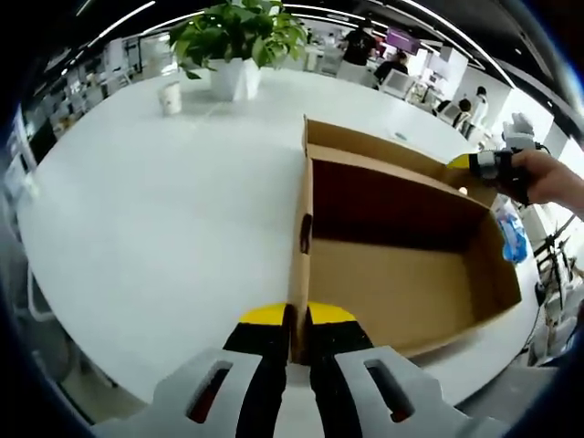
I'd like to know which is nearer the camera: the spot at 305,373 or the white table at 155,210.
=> the spot at 305,373
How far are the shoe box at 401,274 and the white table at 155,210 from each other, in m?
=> approximately 0.318 metres
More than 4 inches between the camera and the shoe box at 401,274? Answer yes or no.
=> yes
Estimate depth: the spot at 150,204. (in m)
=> approximately 0.209 metres
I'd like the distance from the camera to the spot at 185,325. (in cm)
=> approximately 13.9 centimetres
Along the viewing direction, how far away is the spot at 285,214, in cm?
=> approximately 23.2 centimetres
